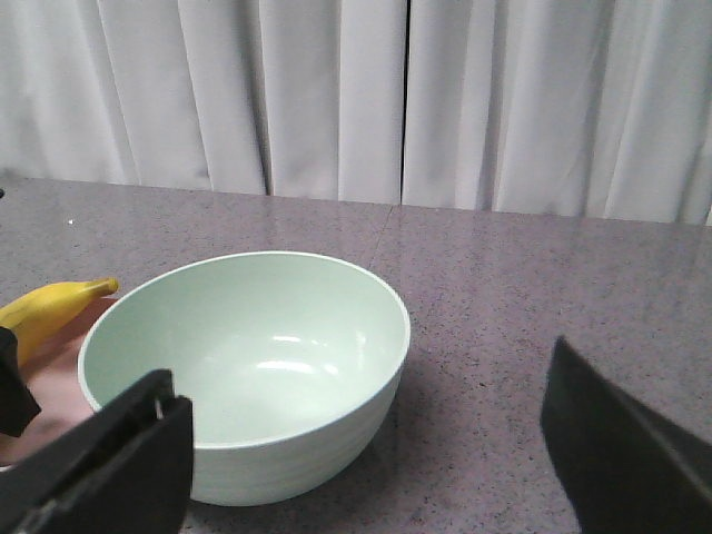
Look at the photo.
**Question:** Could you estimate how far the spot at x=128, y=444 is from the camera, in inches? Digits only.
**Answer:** 3.5

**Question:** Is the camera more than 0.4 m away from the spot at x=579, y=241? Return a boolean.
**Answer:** true

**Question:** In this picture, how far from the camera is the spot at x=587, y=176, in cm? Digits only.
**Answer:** 70.0

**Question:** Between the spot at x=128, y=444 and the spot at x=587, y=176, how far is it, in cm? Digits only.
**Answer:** 70.8

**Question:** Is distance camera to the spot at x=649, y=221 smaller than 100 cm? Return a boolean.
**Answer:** true

